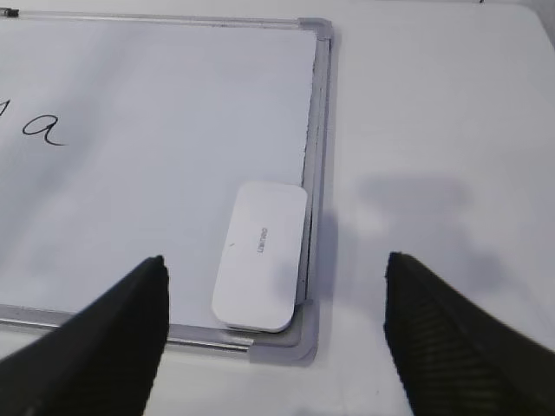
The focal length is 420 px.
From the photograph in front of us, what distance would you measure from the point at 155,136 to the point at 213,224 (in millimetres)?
138

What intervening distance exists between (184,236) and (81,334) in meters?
0.305

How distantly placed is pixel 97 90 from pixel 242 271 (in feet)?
1.058

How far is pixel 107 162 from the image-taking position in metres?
0.439

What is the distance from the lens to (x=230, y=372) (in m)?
0.323

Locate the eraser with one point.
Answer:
(261,255)

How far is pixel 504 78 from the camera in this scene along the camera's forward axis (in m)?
0.520

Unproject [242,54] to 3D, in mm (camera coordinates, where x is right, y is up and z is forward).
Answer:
(-48, 178, 551)

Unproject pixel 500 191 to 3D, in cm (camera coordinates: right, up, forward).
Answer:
(21.5, 0.0, 41.7)

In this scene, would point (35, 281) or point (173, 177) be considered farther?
point (173, 177)

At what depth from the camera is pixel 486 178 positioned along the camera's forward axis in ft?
1.400

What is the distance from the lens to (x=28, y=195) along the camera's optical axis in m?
0.415

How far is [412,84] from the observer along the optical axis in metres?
0.517

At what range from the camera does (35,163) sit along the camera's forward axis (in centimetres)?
44.1

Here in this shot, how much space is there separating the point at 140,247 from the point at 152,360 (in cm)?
28.4

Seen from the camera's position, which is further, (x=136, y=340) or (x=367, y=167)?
(x=367, y=167)

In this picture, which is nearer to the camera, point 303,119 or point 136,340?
point 136,340

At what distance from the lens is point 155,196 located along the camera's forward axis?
41.0 centimetres
